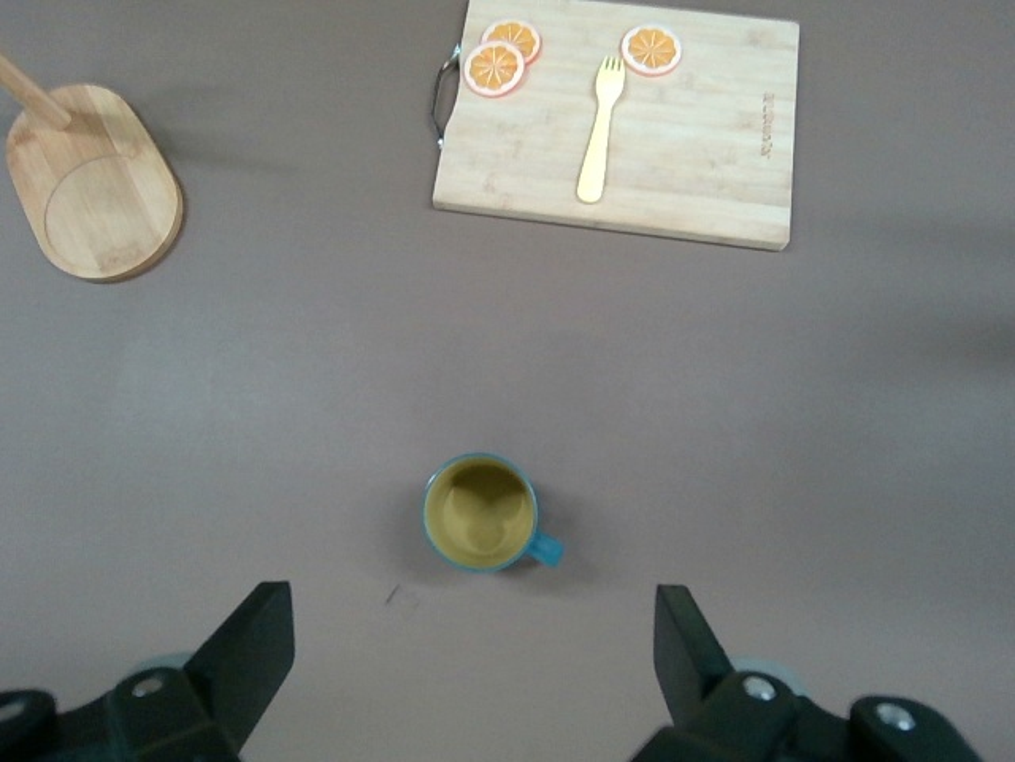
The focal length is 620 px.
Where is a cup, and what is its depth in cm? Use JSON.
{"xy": [481, 508], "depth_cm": 49.5}
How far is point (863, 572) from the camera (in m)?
0.51
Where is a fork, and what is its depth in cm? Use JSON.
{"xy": [611, 72], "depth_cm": 59.0}
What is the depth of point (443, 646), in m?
0.51
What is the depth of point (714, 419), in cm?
54.1
